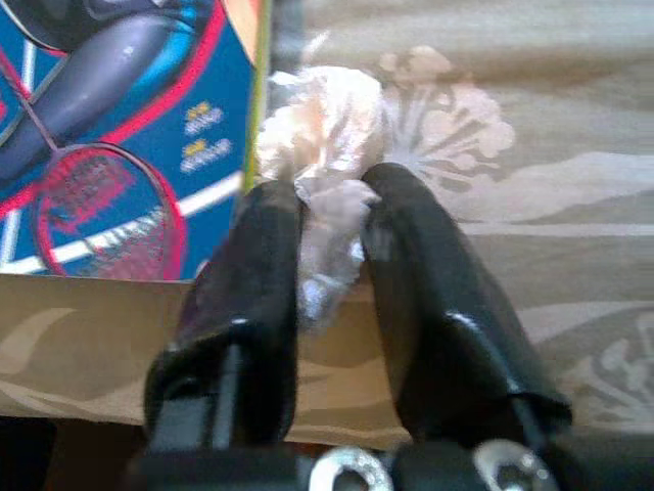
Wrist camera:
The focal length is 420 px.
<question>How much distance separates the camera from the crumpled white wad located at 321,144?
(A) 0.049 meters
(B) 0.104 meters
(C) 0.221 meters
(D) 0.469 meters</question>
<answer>(B) 0.104 meters</answer>
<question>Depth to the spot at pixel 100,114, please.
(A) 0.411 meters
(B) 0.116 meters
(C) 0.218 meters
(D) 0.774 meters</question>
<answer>(B) 0.116 meters</answer>
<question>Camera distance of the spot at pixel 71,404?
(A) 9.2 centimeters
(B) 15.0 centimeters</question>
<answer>(B) 15.0 centimeters</answer>
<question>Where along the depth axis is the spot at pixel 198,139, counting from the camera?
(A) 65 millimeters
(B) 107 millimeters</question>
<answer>(B) 107 millimeters</answer>
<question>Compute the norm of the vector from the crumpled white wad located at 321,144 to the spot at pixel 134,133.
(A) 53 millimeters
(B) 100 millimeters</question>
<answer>(A) 53 millimeters</answer>
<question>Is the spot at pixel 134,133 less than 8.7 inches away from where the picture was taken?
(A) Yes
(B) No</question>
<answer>(A) Yes</answer>
